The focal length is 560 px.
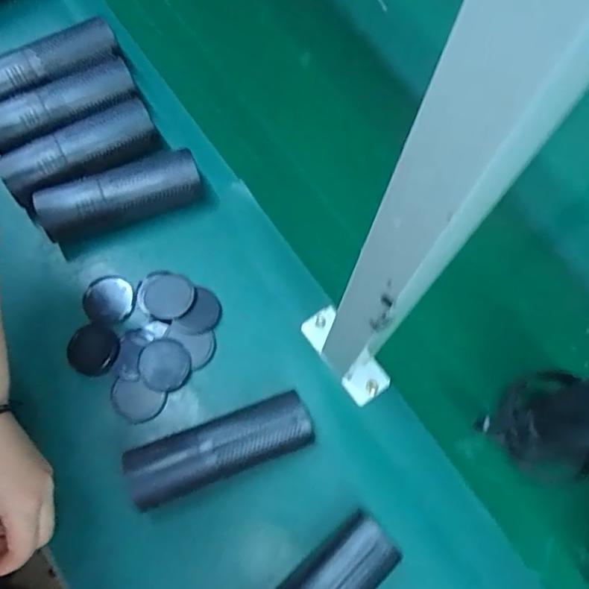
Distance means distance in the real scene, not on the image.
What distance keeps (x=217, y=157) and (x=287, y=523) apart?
398 mm

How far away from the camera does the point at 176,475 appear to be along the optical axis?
471 mm

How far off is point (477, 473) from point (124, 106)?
54.1 cm

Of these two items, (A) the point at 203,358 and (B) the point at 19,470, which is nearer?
(B) the point at 19,470

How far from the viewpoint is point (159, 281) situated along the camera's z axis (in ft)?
1.904

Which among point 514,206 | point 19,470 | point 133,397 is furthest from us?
point 514,206

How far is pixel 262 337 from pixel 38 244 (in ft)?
0.846

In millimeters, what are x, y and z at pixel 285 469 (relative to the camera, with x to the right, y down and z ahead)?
(-9, 167, 532)

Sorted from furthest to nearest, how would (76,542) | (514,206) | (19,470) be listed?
1. (514,206)
2. (76,542)
3. (19,470)

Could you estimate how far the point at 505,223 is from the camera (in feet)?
2.064

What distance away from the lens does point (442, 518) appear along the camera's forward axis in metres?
0.514

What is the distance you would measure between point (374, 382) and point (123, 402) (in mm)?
246

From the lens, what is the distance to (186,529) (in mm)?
499

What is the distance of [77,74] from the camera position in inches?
23.97

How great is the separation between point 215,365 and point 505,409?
0.290 meters

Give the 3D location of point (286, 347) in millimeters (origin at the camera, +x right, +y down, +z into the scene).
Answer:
(-8, 54, 566)

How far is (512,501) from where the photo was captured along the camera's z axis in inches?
22.58

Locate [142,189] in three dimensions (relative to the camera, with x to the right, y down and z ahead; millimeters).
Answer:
(-159, -110, 579)

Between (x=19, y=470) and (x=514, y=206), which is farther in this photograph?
(x=514, y=206)

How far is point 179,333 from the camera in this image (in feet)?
1.812

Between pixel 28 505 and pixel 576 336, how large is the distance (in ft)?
1.762

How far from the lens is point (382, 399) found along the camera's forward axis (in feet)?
1.803

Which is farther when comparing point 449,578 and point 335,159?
point 335,159
